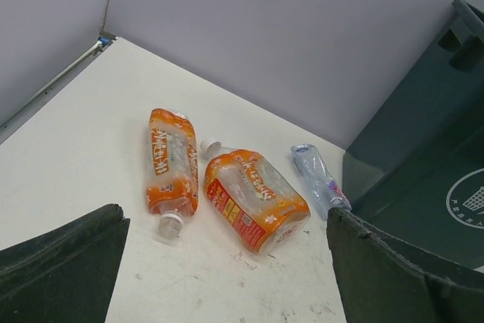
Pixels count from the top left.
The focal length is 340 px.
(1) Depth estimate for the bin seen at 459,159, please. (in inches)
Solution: Approximately 18.2 inches
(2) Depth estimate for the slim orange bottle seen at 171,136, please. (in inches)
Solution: Approximately 20.0 inches
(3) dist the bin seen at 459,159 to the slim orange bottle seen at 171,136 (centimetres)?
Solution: Approximately 40.2 centimetres
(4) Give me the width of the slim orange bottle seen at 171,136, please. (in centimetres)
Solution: Approximately 7.1 centimetres
